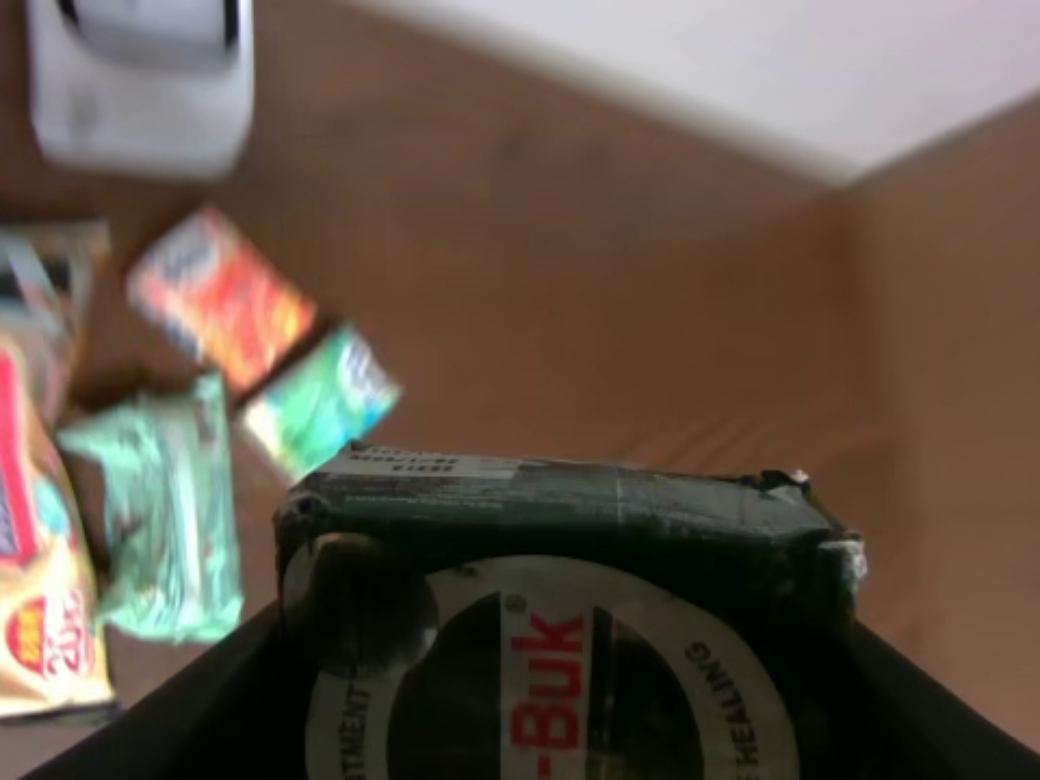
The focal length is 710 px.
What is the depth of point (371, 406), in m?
0.38
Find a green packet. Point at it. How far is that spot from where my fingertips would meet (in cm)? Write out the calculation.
Where the fingertips would meet: at (526, 639), depth ≈ 9.5 cm
Green packet: at (154, 443), depth ≈ 30.3 cm
Ahead = object depth − fingertip depth = 30.3 − 9.5 = 20.8 cm
Right of the fingertips ≈ -16.3 cm
Down from the fingertips ≈ -1.1 cm
Distance = √(ahead² + right² + down²) = √(20.8² + (-16.3)² + (-1.1)²) = 26.4 cm
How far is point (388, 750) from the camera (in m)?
0.08
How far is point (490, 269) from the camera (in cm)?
49.1
